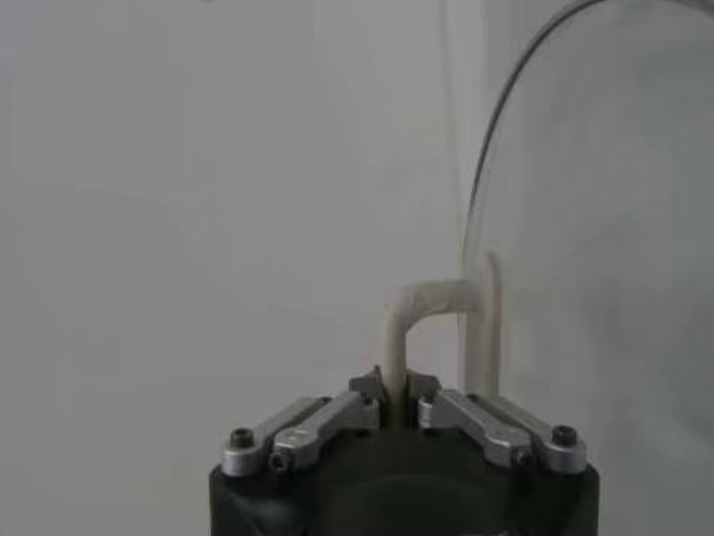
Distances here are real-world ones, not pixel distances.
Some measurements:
Between the spot at (0, 515) and the spot at (215, 360), the distance is 10.6 inches.
The range from the camera to the spot at (122, 333) is 19.8 inches.
The camera is separated from the spot at (215, 360) by 20.0 inches.
In this image, the depth of the spot at (373, 135) is roughly 20.1 inches.
